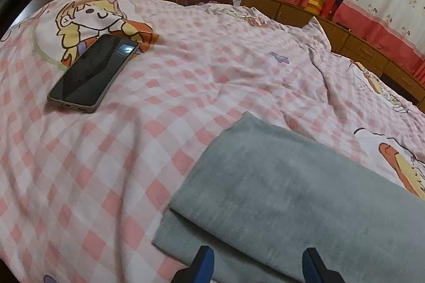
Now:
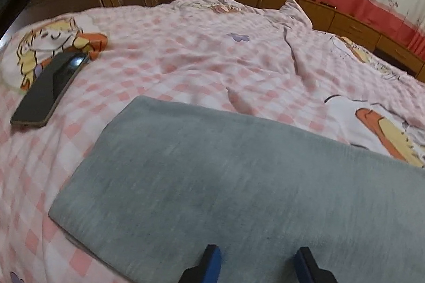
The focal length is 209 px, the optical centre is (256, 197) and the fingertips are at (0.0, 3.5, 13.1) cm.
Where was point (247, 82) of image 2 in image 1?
[293, 107]
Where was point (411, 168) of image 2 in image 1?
[421, 200]
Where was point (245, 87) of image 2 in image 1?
[294, 113]
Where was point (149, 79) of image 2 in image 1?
[208, 87]
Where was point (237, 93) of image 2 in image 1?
[295, 120]
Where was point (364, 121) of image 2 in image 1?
[385, 156]
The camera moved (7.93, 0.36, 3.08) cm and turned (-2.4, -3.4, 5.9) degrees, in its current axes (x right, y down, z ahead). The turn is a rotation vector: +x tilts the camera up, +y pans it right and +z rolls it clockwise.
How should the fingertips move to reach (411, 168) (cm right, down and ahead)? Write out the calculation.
Same point in image 1: (421, 200)
Lens distortion: too large to triangulate
Depth by eye: about 19.3 cm
Right of the camera: about 18.1 cm
Down from the camera: about -3.3 cm
Offset = (right, down, depth) - fingertips = (18.1, -3.3, 19.3) - (0.0, 3.5, 13.1) = (18.1, -6.8, 6.2) cm
Between the fingers? no
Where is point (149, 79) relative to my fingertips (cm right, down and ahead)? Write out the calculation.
Same point in image 1: (208, 87)
Lens distortion: too large to triangulate
Depth by eye: about 22.3 cm
Right of the camera: about -14.4 cm
Down from the camera: about -16.0 cm
Offset = (right, down, depth) - fingertips = (-14.4, -16.0, 22.3) - (0.0, 3.5, 13.1) = (-14.4, -19.5, 9.2) cm
Between the fingers? no
